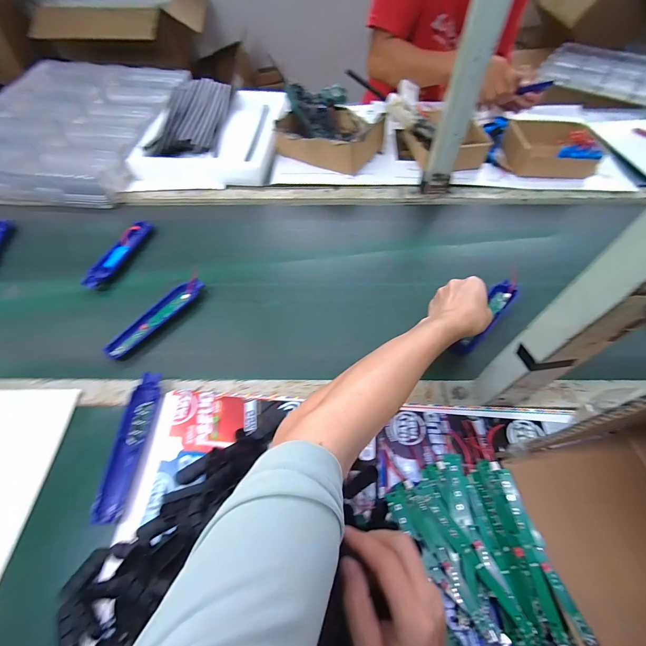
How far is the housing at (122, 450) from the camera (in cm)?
38.6
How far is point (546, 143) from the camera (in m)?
0.67
